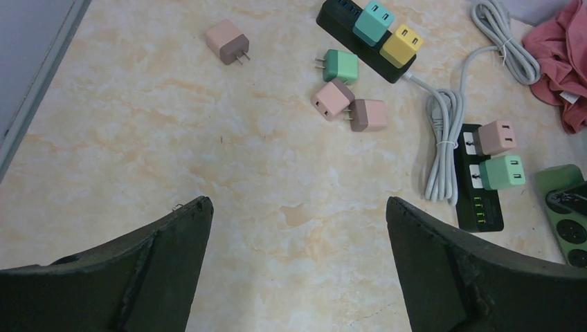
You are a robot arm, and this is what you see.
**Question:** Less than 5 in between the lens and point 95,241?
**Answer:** No.

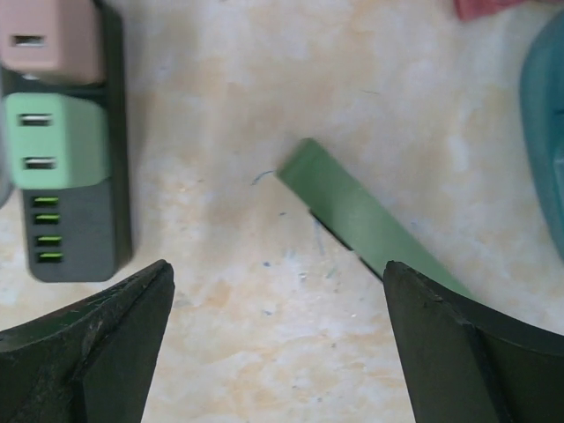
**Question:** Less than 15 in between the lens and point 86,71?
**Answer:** Yes.

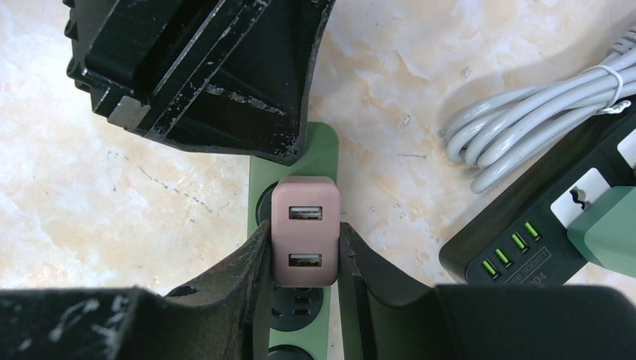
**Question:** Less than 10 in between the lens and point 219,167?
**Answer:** Yes.

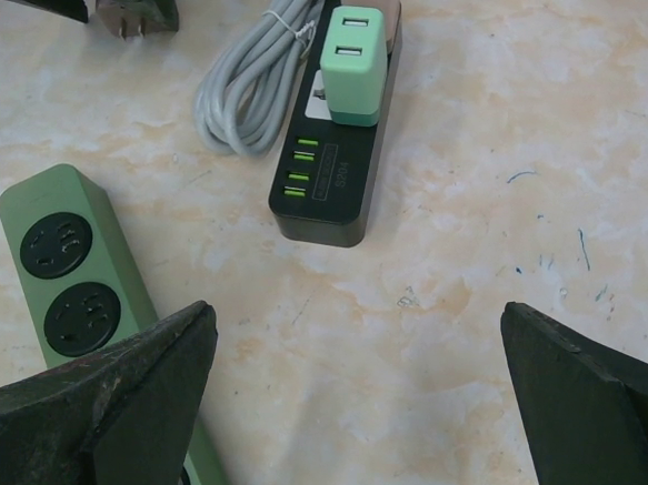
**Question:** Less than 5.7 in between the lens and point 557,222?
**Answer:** No.

